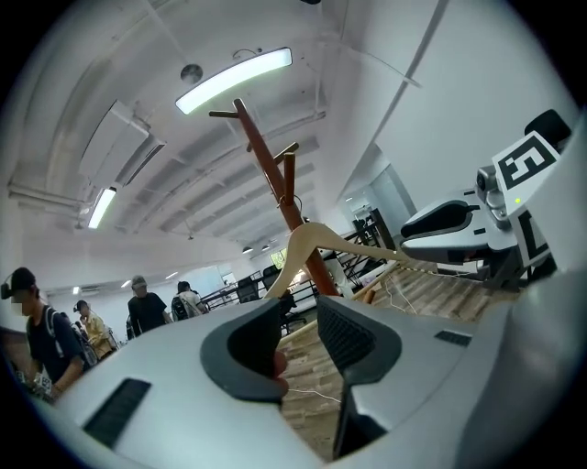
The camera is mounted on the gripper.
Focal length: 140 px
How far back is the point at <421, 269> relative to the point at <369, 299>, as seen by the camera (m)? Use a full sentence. Taking the point at <369, 299> as the reference, the point at <421, 269> is farther away by 1.65 meters.
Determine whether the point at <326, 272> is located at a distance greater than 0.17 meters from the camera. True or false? True
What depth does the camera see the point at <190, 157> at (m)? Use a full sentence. The camera sees the point at <190, 157> at a depth of 1.86 meters.
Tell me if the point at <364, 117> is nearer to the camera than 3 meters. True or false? True
